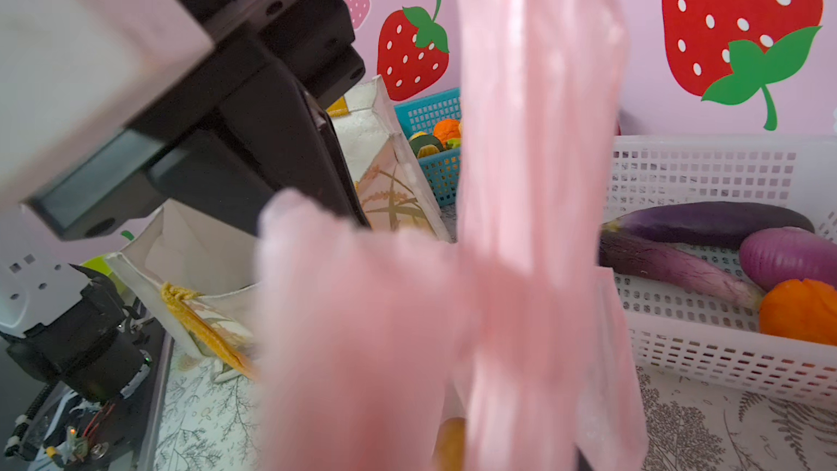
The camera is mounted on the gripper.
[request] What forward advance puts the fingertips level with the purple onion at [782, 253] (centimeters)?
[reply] Roughly 20 centimeters ahead of the tips.
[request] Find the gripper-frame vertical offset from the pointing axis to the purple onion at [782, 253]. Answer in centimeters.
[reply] The TCP, moving up or down in the end effector's frame to center on the purple onion at [782, 253], needs to go 10 centimeters down.
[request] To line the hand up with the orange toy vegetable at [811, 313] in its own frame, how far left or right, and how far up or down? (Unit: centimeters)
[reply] Move the gripper 28 centimeters right and 11 centimeters down.
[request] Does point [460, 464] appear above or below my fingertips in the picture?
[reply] Point [460, 464] appears below the fingertips in the picture.
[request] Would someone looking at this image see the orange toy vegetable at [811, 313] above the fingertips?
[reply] Yes.
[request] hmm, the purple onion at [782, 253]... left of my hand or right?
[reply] The answer is right.
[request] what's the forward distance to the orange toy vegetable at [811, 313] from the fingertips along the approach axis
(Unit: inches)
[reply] About 6 inches.
